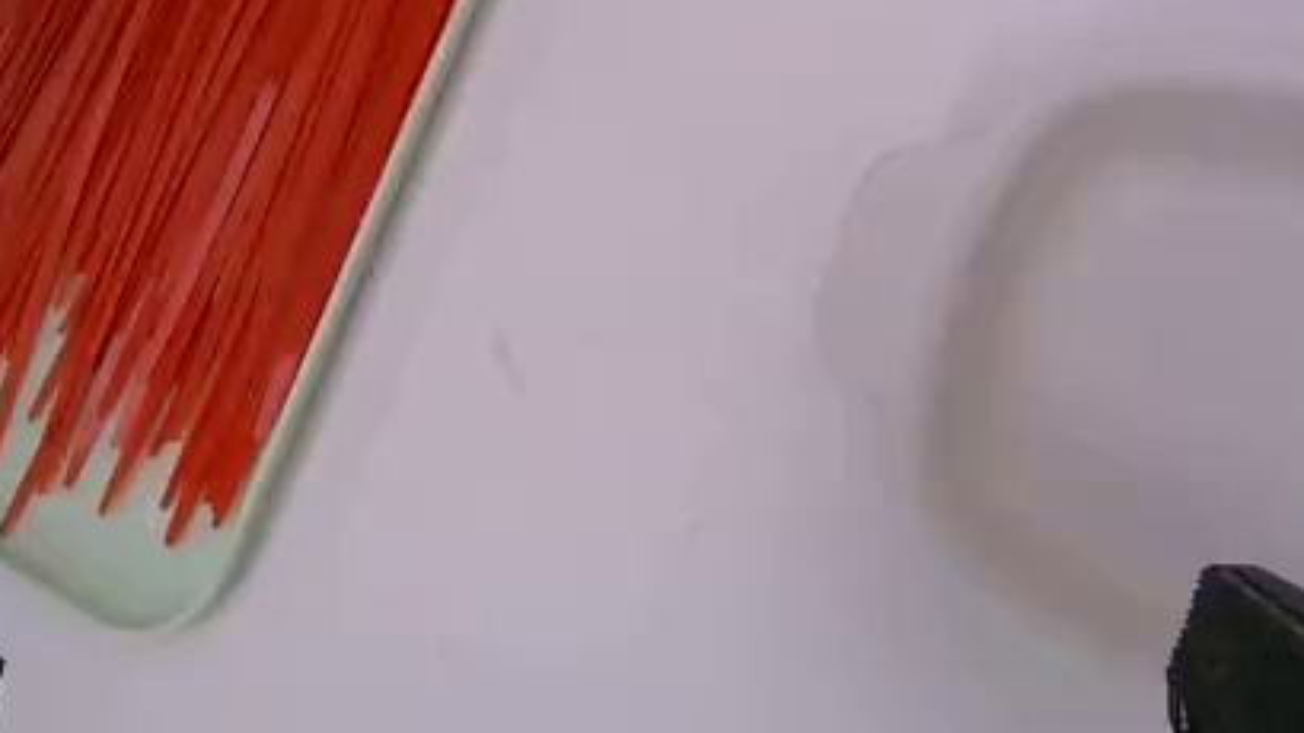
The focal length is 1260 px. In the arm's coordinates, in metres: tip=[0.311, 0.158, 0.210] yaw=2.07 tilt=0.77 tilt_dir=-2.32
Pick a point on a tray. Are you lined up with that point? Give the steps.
Tray: pixel (199, 597)
Where the gripper would land if lowered straight down: (878, 566)
Gap right in the picture ≈ -0.196 m
Gap up in the picture ≈ -0.009 m
Picture right, in the arm's axes = (cos(yaw), sin(yaw)) = (cos(2.07), sin(2.07)) = (-0.479, 0.878)
Picture up, in the arm's axes = (-sin(yaw), cos(yaw)) = (-0.878, -0.479)
Move = gap right * picture right + gap up * picture up = -0.196 * (-0.479, 0.878) + (-0.009) * (-0.878, -0.479) = (0.102, -0.168) m
Target = tip + move = (0.311, 0.158) + (0.102, -0.168) = (0.413, -0.010) m
Length of the move = sqrt(0.102^2 + (-0.168)^2) = 0.197 m
Lined up (within 0.02 m)? 0.197 >= 0.02, so no
